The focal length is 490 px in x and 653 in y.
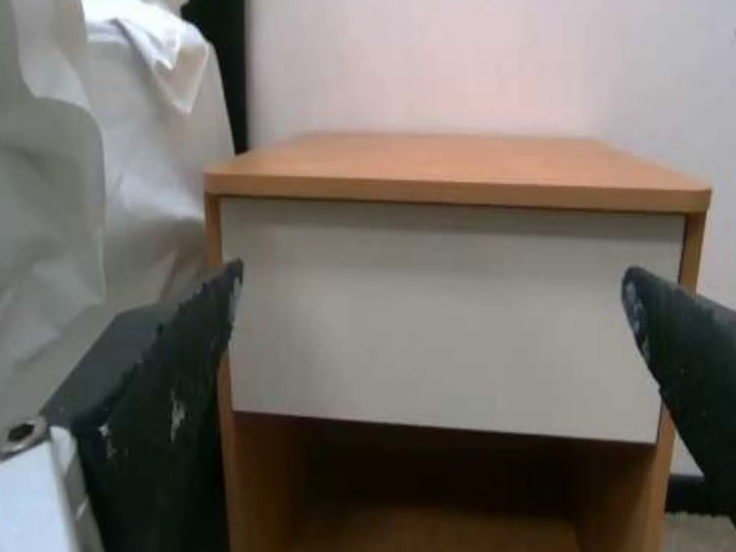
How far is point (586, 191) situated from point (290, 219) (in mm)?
219

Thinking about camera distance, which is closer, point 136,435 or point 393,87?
point 136,435

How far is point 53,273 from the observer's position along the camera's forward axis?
10.20 inches

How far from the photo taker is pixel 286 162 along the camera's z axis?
0.43 metres

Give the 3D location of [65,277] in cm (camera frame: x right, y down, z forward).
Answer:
(-16.0, 0.1, 26.3)

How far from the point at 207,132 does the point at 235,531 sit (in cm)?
31.8

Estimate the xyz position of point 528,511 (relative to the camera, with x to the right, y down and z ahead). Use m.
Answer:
(0.216, 0.237, 0.635)

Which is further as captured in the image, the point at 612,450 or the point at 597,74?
the point at 597,74

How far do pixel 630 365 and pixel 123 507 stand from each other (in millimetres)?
381

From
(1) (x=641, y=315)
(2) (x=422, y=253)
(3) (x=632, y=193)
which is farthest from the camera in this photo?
(2) (x=422, y=253)

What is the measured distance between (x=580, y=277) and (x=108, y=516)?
0.35 meters

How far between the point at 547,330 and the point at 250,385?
25.1 cm

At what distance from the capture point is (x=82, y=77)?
246 millimetres

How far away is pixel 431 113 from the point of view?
0.66 metres

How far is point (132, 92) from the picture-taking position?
422mm

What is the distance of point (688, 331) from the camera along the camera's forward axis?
0.305ft

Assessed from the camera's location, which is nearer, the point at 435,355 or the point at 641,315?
the point at 641,315

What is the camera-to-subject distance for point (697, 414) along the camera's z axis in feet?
0.29

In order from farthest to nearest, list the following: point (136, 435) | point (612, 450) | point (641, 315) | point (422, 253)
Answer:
point (612, 450) → point (422, 253) → point (641, 315) → point (136, 435)

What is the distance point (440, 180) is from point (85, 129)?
215 mm

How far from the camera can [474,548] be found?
23.25 inches

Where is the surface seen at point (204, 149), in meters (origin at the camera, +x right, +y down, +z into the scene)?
(-0.177, -0.103, 0.536)

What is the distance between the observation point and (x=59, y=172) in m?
0.24
